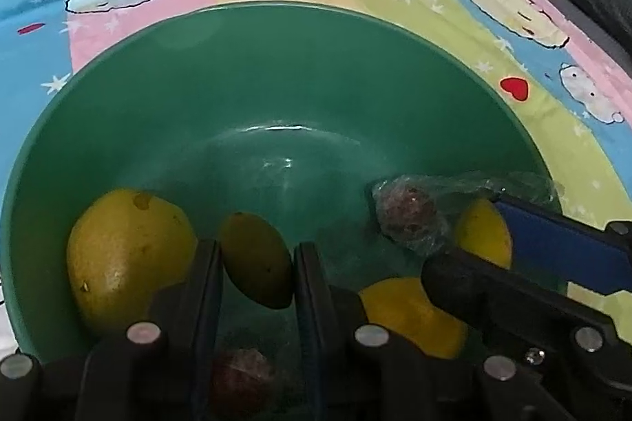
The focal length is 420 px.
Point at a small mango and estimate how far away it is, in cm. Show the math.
Pixel: (256, 260)
Edge pixels: (246, 212), (267, 307)
Size in the image = √((267 − 246)² + (307 − 212)²) = 97 px
Real size ≈ 2.8 cm
Distance from the camera = focal length × real size ÷ size in the image = 420 × 2.8 ÷ 97 = 12.1 cm
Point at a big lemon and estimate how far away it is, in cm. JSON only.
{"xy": [127, 267], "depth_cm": 14.1}
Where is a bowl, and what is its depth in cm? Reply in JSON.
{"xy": [151, 84], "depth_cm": 19.2}
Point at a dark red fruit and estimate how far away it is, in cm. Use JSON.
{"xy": [239, 384], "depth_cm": 13.6}
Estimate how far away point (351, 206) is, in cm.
21.8
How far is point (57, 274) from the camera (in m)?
0.138
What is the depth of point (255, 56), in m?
0.212
